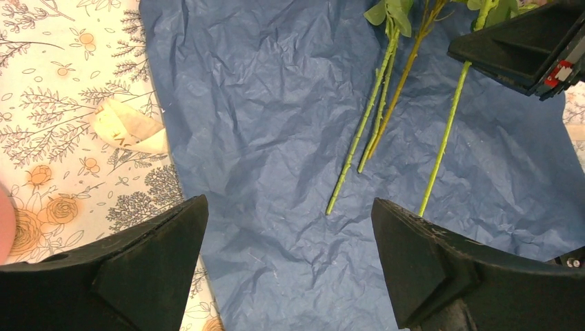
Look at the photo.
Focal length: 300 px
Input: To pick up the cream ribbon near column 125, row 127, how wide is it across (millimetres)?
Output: 41 mm
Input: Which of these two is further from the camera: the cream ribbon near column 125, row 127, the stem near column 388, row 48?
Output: the stem
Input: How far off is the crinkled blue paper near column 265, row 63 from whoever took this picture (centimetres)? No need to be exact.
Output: 34 cm
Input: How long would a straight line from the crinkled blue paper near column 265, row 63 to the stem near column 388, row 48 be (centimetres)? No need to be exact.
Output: 15 cm
